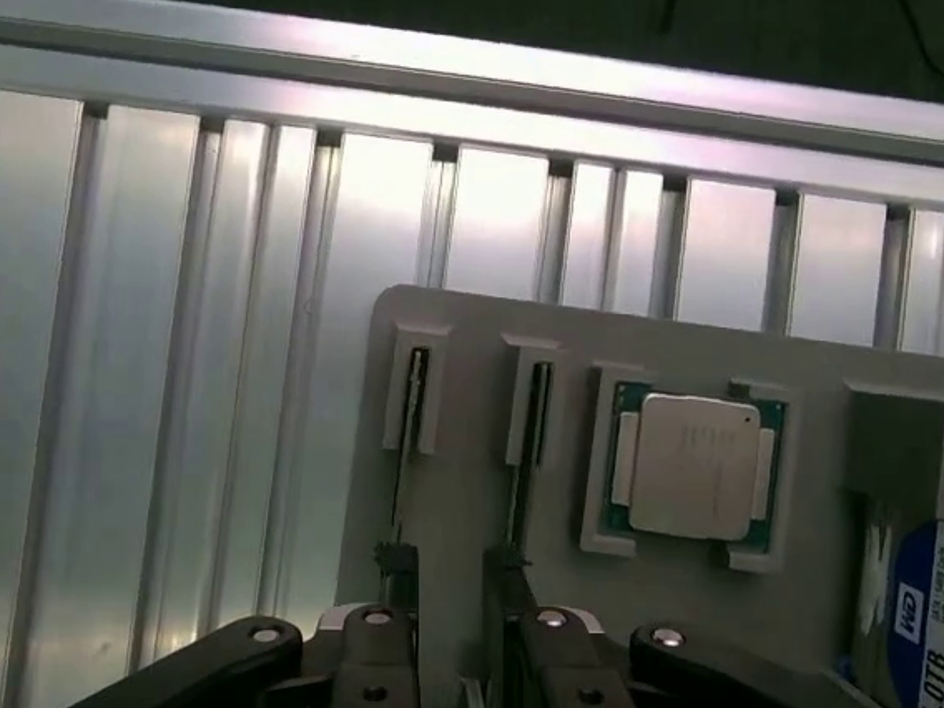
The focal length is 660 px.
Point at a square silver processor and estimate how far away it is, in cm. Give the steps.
Location: (695, 489)
Edge pixels: (617, 461), (757, 472)
Size in the image = √((757 - 617)² + (472 - 461)²) = 140 px
Physical size ≈ 4.4 cm
Distance = focal length · physical size / size in the image = 660 · 4.4 / 140 = 20.7 cm
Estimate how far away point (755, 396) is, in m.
0.205
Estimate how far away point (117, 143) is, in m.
0.219
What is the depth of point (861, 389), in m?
0.215
